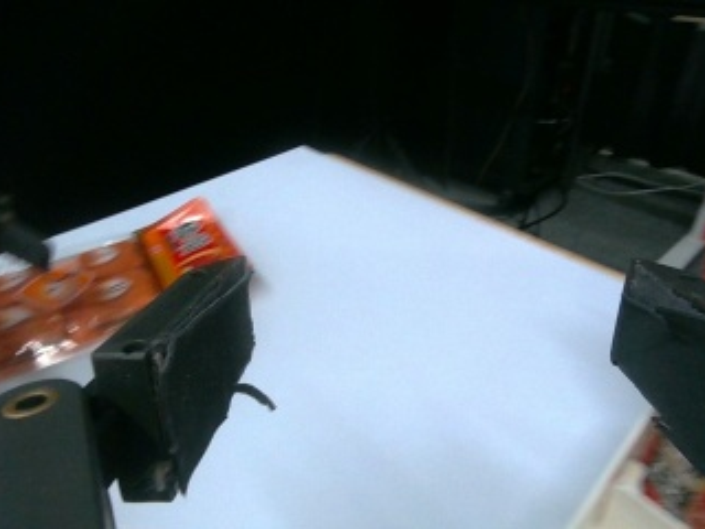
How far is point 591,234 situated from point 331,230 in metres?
1.406

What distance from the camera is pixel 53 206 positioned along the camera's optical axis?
112.1 cm

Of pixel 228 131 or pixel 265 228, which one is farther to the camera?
pixel 228 131

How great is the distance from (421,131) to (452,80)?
0.227 metres

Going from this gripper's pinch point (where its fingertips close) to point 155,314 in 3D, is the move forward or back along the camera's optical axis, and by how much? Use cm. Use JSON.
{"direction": "back", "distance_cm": 3.7}

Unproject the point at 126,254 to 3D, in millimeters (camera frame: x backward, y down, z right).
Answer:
(-512, -10, -233)

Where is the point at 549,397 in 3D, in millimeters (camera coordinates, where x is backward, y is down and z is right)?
(-346, 99, 147)

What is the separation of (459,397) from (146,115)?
112.9 cm

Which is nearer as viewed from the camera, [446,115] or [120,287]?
[120,287]

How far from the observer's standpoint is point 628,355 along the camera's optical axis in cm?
8.9

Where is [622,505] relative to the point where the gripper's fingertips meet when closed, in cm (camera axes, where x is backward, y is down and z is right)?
(-11.8, 11.5, 11.9)

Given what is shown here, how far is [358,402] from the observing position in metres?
0.359

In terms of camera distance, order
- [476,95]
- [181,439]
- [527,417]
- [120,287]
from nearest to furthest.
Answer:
[181,439], [527,417], [120,287], [476,95]

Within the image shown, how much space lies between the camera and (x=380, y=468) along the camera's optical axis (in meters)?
0.313

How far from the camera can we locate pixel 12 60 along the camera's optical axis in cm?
97.4

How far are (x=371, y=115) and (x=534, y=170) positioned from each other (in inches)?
25.76

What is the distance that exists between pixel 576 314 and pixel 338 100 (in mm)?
1441

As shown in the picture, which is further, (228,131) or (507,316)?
(228,131)

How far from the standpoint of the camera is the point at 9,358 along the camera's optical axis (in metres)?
0.407

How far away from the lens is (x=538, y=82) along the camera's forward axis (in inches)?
59.11

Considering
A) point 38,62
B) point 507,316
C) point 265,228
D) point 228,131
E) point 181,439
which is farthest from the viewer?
point 228,131

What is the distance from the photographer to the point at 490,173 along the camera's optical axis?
5.539 feet

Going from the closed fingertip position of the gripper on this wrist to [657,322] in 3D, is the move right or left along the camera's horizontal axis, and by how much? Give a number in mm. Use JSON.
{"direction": "right", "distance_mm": 37}

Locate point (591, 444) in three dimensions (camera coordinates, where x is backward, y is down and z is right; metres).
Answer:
(-0.312, 0.121, 0.162)

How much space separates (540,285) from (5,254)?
0.437 metres

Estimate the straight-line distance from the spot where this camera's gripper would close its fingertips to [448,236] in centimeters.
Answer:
43.2

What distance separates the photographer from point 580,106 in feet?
4.867
